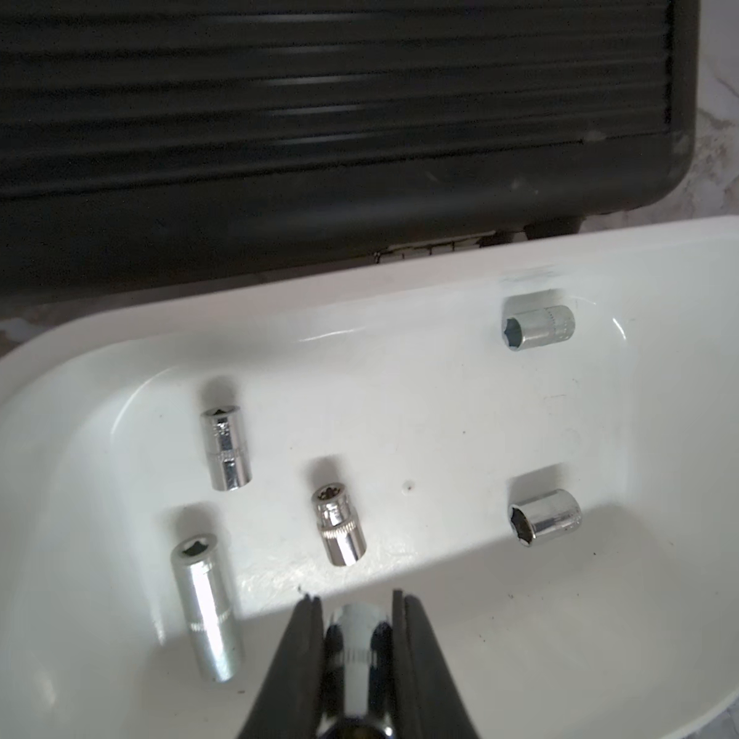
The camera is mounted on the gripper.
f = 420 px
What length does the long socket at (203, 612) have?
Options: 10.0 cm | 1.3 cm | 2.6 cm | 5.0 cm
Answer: 5.0 cm
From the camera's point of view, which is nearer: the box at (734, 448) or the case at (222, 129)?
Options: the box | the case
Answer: the case
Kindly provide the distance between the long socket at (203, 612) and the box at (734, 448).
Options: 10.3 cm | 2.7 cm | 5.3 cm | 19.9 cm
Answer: 19.9 cm
